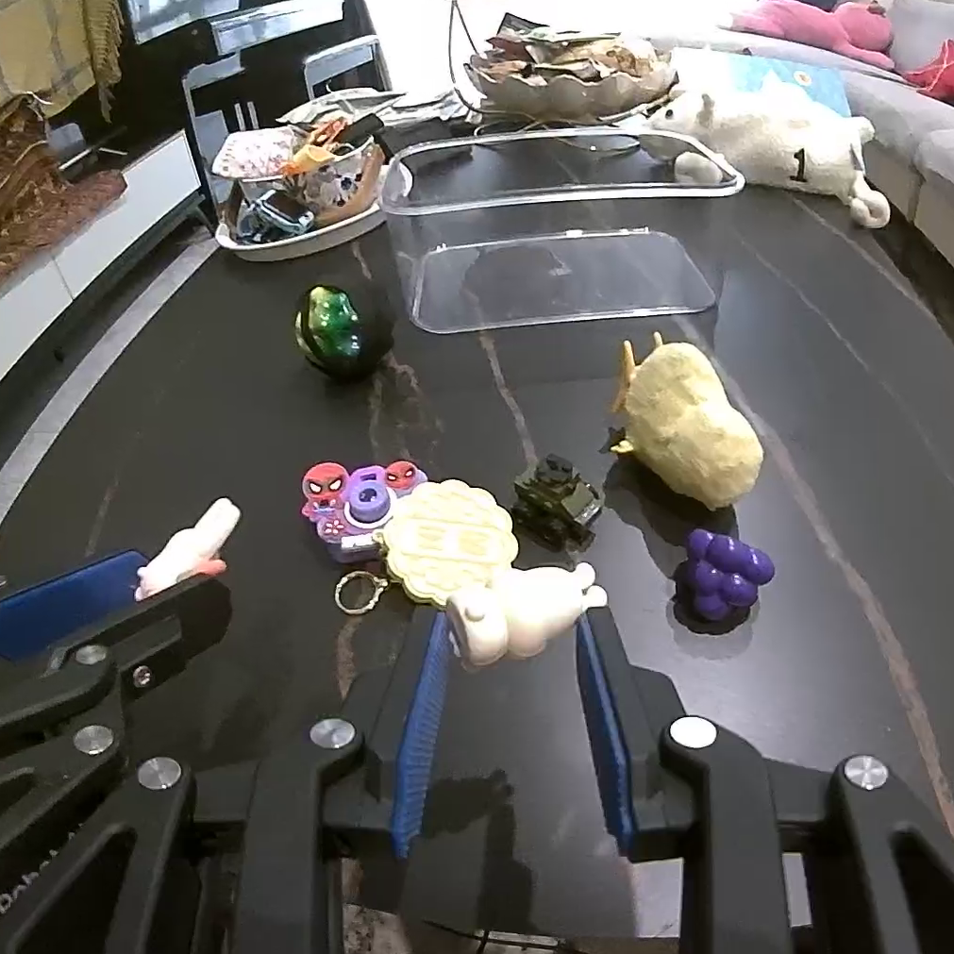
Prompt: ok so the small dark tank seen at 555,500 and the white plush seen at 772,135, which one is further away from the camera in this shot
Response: white plush

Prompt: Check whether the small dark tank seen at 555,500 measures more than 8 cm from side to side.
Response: no

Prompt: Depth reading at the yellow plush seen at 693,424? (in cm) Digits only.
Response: 23.9

